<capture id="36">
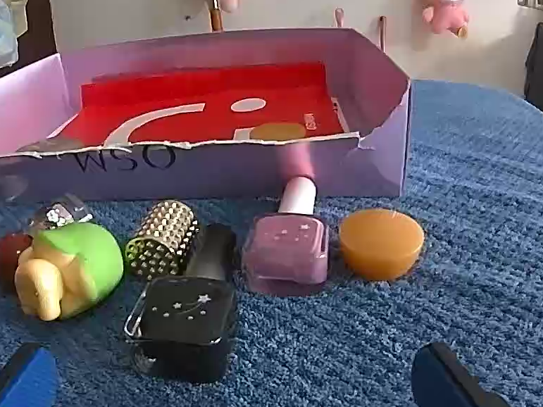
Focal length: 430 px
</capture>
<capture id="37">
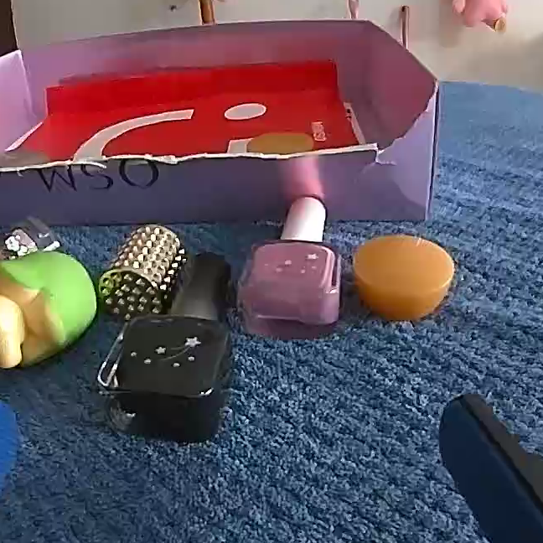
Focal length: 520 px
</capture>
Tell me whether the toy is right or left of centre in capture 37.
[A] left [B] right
A

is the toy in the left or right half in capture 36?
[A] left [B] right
A

